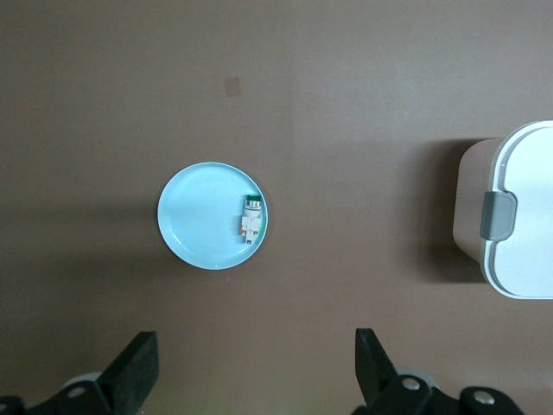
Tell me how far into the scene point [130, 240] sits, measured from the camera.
58.7 centimetres

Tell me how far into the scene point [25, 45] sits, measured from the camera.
52.5 centimetres

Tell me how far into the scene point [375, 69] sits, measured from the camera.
53.9 centimetres

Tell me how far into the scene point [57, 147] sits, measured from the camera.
55.5 centimetres

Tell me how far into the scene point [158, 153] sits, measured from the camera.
55.9 centimetres

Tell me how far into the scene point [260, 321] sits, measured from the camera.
61.9 centimetres

